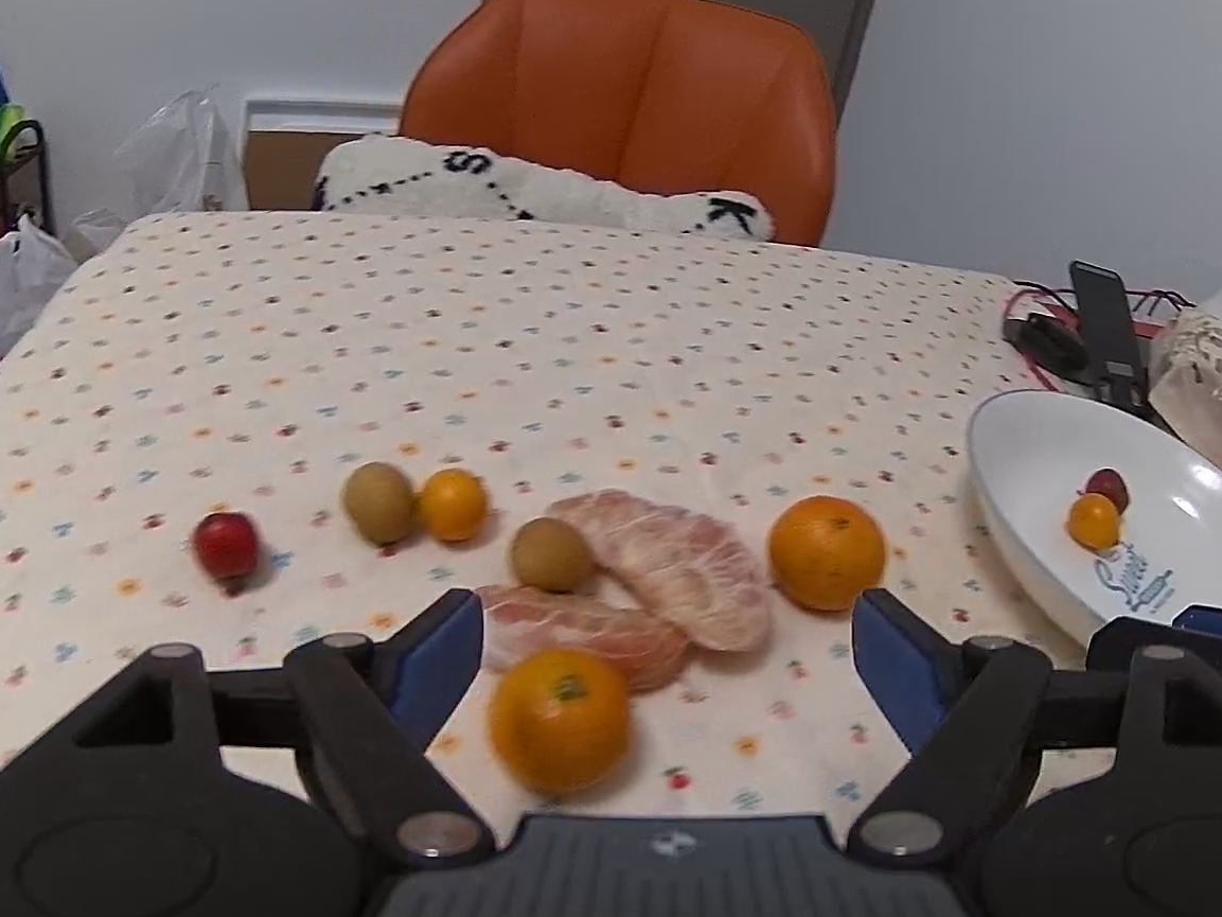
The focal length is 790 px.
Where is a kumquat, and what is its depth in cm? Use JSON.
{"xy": [453, 504], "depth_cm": 25.8}
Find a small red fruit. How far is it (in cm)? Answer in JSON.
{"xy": [227, 546], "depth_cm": 21.5}
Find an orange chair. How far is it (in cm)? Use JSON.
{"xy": [622, 101], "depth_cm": 83.2}
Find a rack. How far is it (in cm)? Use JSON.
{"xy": [16, 171], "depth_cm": 115.3}
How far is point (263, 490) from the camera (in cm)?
26.3
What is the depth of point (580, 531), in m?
0.256
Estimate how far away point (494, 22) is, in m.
0.781
